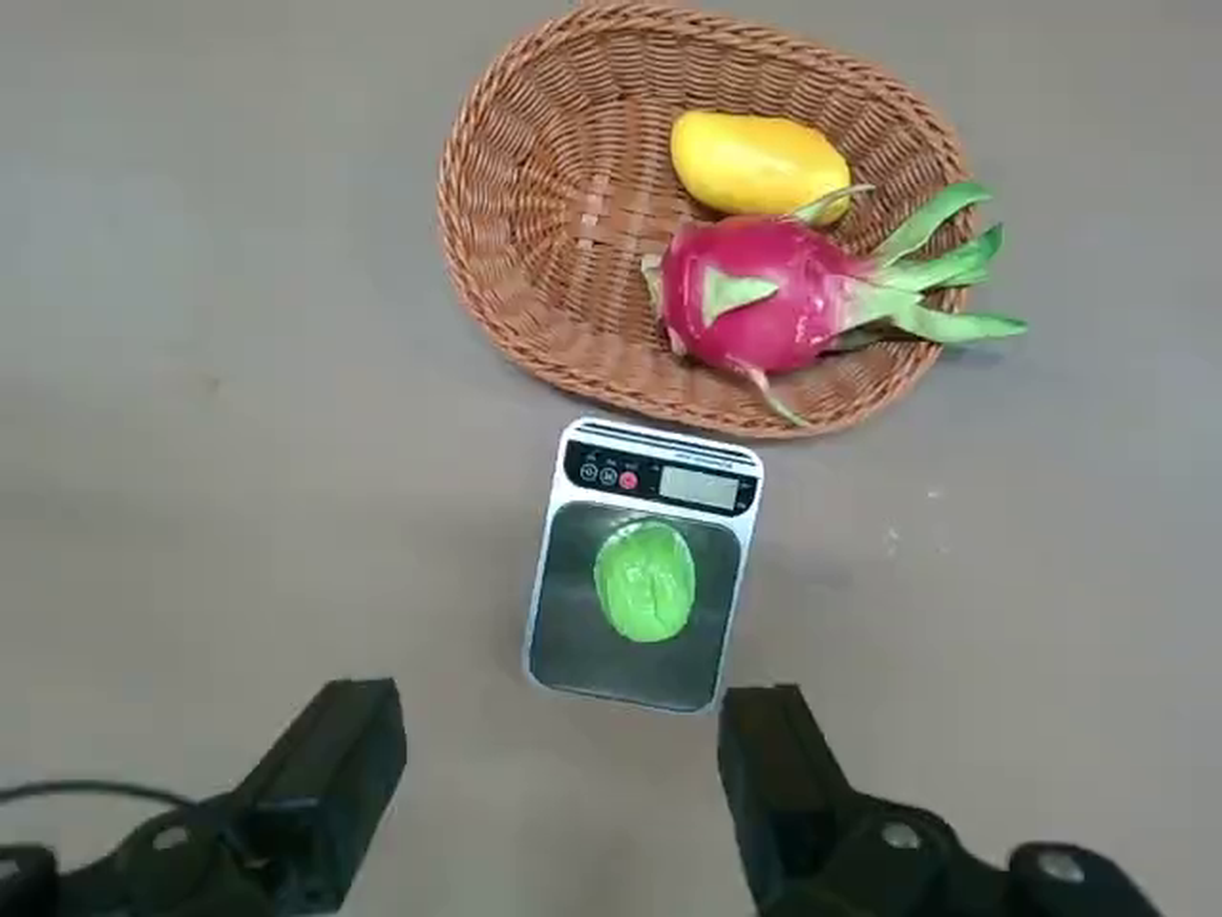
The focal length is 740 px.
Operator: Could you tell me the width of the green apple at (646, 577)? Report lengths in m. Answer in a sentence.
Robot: The green apple at (646, 577) has a width of 0.064 m.
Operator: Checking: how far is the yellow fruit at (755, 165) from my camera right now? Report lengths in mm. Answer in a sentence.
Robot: The yellow fruit at (755, 165) has a depth from the camera of 457 mm.
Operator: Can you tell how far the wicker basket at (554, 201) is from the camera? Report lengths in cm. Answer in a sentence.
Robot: Looking through the camera, the wicker basket at (554, 201) is about 52.1 cm away.
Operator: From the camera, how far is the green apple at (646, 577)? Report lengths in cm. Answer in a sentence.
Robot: The range from the camera to the green apple at (646, 577) is 45.5 cm.
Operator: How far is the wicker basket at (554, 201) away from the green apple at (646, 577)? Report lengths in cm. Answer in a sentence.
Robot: A straight line from the wicker basket at (554, 201) to the green apple at (646, 577) would be 27.1 cm long.
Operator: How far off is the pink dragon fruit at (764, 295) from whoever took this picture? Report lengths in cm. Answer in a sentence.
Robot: Along the camera's viewing axis, the pink dragon fruit at (764, 295) is 40.1 cm out.
